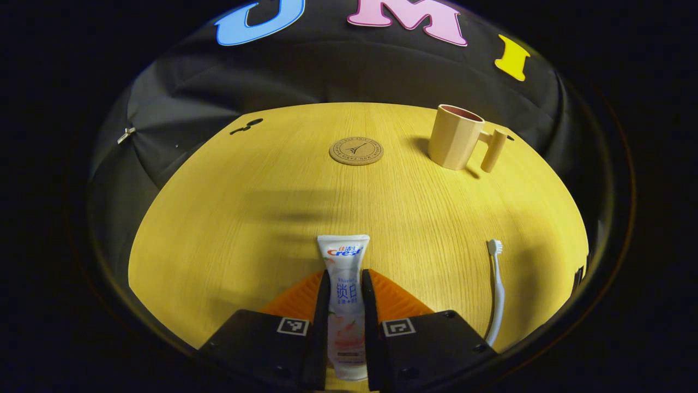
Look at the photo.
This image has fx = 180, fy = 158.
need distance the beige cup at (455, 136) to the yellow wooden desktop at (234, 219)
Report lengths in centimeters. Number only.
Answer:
33.5
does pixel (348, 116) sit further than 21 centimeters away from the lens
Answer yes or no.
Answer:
Yes
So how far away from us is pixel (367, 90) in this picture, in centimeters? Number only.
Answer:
45.3
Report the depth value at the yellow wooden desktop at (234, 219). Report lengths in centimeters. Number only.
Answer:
18.8
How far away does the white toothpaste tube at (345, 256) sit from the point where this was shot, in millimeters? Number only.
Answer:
142
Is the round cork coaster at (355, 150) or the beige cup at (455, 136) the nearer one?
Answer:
beige cup
